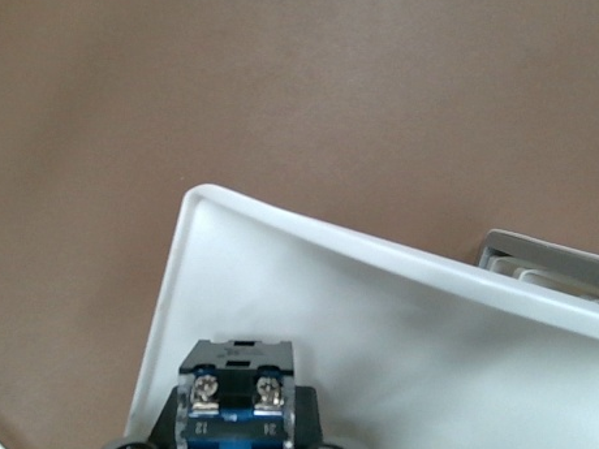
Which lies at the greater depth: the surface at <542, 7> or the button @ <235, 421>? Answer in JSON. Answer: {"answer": "surface at <542, 7>"}
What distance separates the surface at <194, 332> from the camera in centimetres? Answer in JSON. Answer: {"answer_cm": 17.0}
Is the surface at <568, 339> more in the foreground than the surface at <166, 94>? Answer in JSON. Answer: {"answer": true}
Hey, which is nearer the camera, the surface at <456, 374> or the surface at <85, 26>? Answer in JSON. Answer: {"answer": "surface at <456, 374>"}
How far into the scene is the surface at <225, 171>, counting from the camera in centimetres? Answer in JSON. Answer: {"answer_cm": 37.4}
